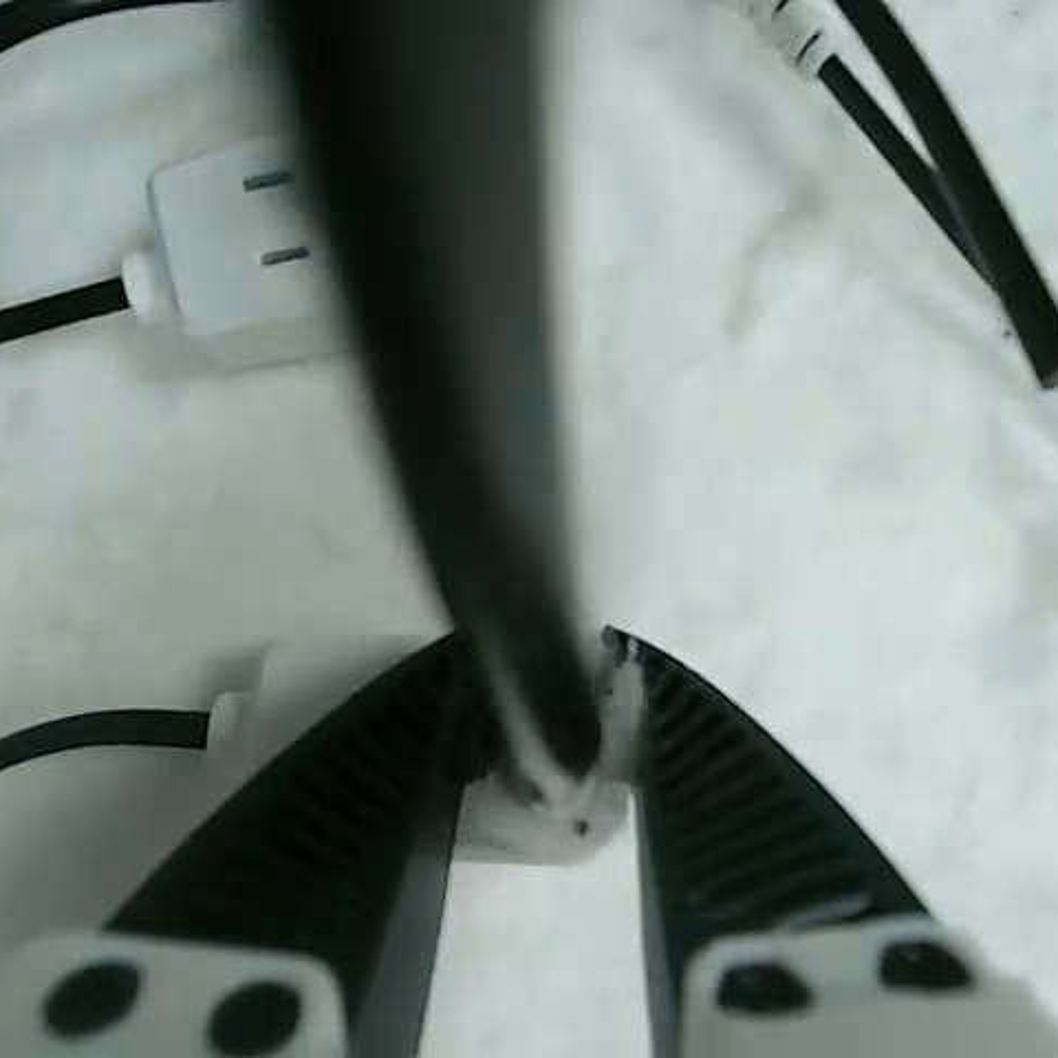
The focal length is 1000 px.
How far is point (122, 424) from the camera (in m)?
0.16
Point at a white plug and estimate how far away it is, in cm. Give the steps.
Position in the image: (232, 274)
Opposite edges: (193, 160), (252, 367)
Size in the image = √((252 − 193)² + (367 − 160)²) = 215 px
Physical size ≈ 3.3 cm
Distance from the camera = focal length × physical size / size in the image = 1000 × 3.3 / 215 = 15.3 cm
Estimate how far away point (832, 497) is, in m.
0.16
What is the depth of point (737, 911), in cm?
8.7
